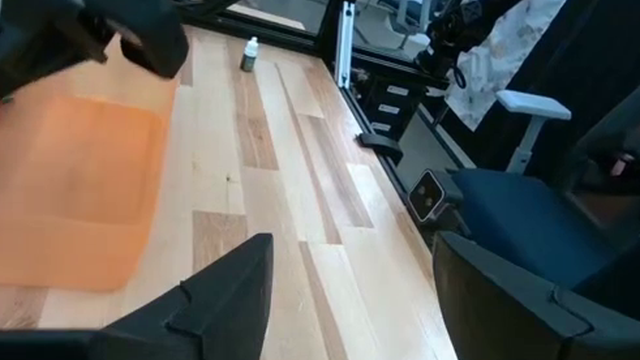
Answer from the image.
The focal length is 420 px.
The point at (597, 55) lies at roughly 1.848 m from the camera.
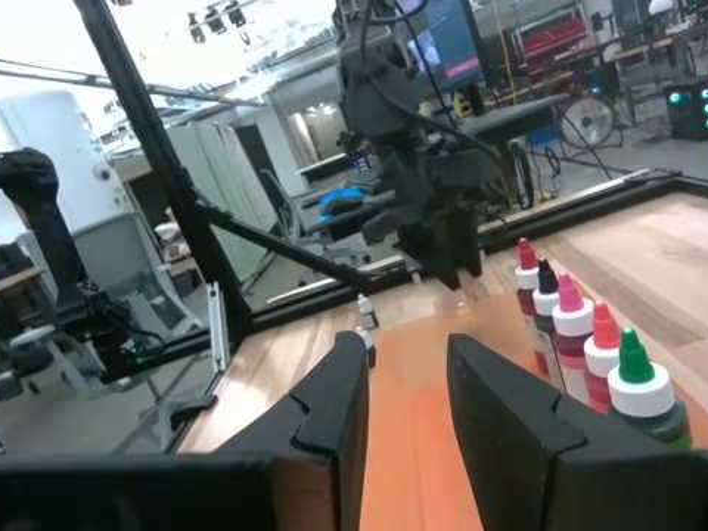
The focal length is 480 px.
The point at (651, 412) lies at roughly 0.218 m from the camera.
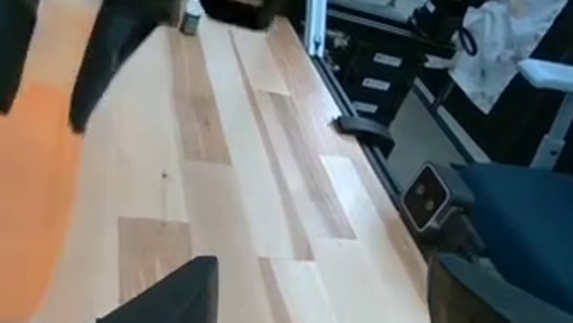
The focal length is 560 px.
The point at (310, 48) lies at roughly 0.709 m from the camera.
